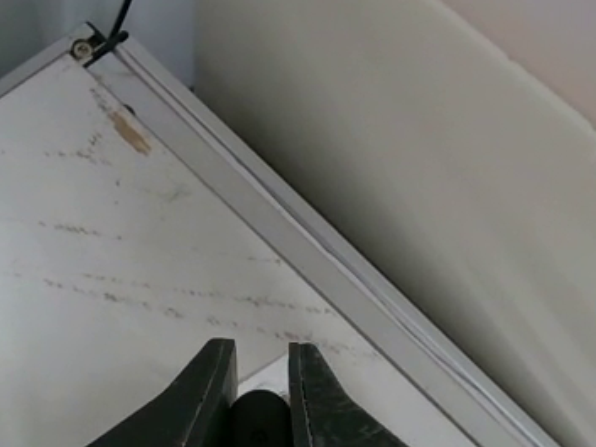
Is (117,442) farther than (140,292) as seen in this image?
No

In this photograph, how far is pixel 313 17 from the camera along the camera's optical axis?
0.350 m

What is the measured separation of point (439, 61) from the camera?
30.6 cm

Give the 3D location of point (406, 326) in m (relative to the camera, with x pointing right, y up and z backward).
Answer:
(0.067, -0.065, -0.410)

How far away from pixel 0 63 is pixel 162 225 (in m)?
0.234

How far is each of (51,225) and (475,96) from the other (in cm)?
21.8

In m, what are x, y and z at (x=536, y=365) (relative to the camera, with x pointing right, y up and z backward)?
(0.139, -0.083, -0.381)

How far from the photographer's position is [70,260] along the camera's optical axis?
0.337 metres

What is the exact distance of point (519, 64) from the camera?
11.08 inches

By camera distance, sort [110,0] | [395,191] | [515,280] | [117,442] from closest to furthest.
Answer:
[117,442]
[515,280]
[395,191]
[110,0]

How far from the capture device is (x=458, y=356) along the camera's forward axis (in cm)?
41.0

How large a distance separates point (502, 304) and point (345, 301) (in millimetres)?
89

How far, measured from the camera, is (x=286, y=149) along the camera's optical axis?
17.18 inches

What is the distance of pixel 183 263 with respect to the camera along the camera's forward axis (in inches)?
14.09

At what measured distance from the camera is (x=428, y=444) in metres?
0.370

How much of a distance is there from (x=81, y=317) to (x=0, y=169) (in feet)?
0.292

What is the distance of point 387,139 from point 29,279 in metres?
0.199

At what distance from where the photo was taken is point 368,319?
1.288 feet

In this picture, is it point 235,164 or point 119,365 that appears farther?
point 235,164

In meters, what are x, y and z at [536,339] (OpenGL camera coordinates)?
(0.133, -0.066, -0.367)

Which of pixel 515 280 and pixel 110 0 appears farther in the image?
pixel 110 0

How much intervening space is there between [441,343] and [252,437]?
311mm

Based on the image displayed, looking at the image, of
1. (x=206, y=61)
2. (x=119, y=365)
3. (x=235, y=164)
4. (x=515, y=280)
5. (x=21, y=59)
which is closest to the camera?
(x=119, y=365)
